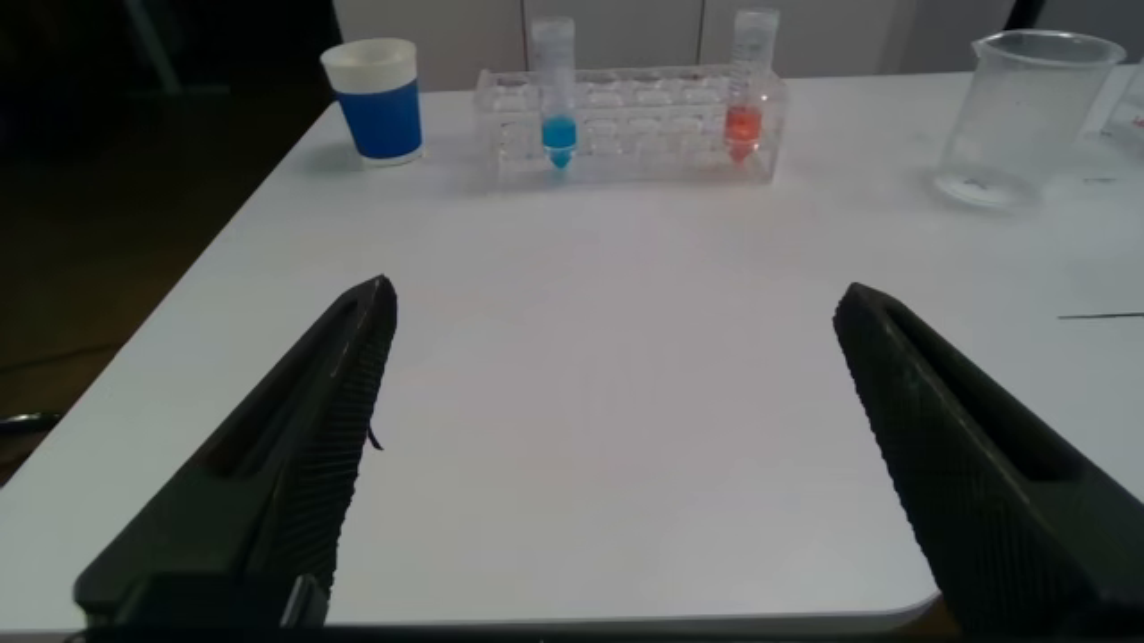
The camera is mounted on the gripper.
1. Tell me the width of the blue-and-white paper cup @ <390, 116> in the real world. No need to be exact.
About 6cm.
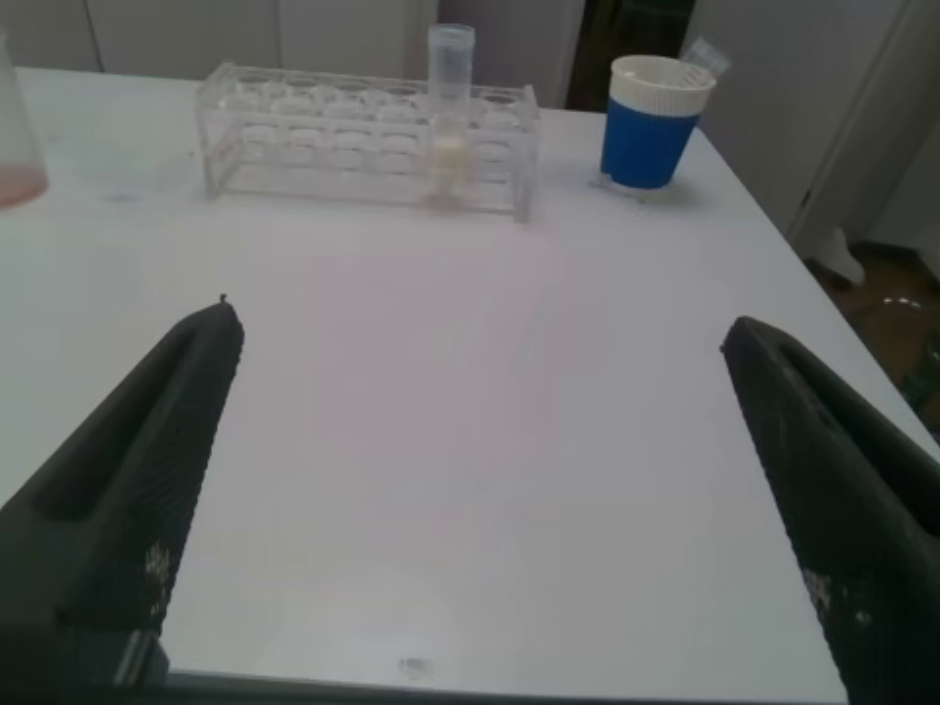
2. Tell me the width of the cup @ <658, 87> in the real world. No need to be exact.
About 6cm.
